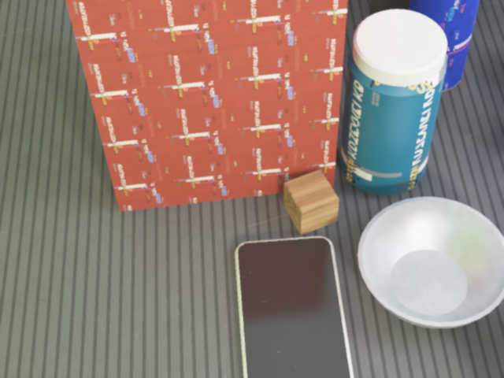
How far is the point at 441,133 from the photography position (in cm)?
72.6

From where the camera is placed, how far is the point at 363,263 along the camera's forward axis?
0.613m

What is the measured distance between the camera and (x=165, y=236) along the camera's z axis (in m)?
0.672

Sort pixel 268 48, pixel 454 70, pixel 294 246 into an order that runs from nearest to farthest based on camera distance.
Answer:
pixel 268 48 → pixel 294 246 → pixel 454 70

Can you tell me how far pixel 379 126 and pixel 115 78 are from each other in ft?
0.613

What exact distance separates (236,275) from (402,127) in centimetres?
15.9

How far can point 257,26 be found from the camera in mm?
550

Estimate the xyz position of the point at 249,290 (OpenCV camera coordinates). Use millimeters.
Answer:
(-2, 73, 632)

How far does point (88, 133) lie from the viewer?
736 millimetres

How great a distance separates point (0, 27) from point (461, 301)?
483 millimetres

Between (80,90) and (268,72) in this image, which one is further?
(80,90)

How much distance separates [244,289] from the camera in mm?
633

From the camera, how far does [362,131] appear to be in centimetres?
63.4

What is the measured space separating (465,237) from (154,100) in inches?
9.67

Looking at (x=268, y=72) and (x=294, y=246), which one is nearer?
(x=268, y=72)

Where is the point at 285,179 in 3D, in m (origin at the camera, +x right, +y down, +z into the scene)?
(0.026, -0.008, 0.679)

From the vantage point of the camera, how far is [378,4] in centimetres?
77.9

